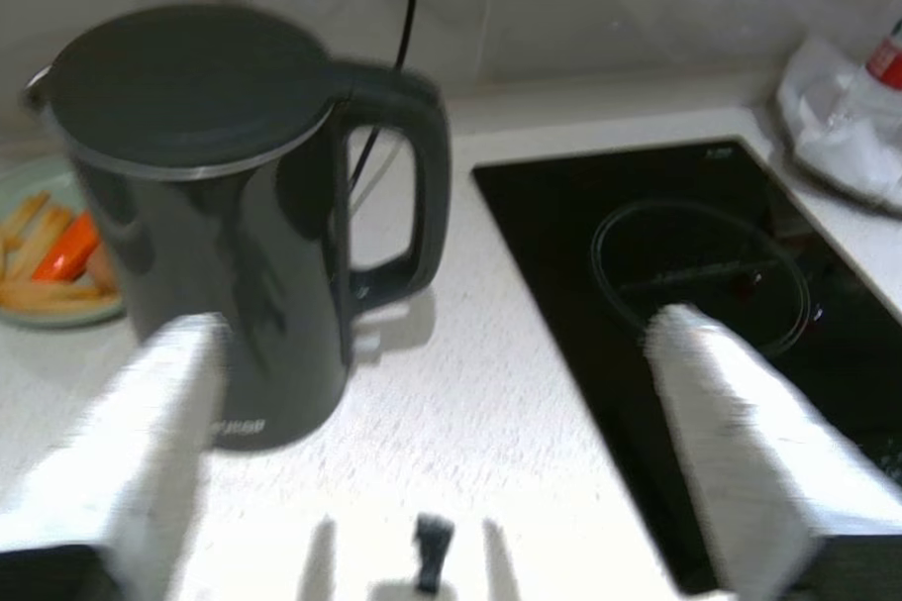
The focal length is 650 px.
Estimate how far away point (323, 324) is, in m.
0.385
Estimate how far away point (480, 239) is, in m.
0.580
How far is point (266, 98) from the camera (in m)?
0.281
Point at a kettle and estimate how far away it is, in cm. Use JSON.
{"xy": [212, 228], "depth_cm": 28.7}
